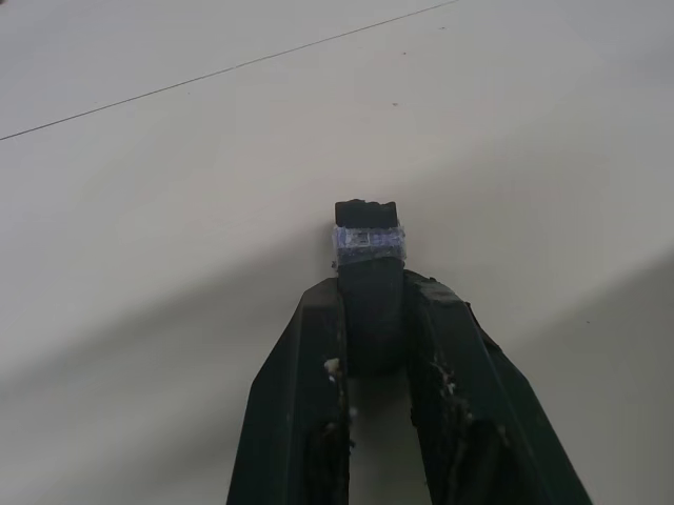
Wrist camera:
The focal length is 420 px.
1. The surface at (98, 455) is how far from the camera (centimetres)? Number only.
9.0
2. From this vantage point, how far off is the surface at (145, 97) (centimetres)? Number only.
14.5
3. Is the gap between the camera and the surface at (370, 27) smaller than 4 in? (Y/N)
N
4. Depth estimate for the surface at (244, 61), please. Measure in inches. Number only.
6.0
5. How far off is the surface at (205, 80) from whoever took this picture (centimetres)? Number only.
14.8
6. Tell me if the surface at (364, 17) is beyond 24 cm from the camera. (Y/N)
N
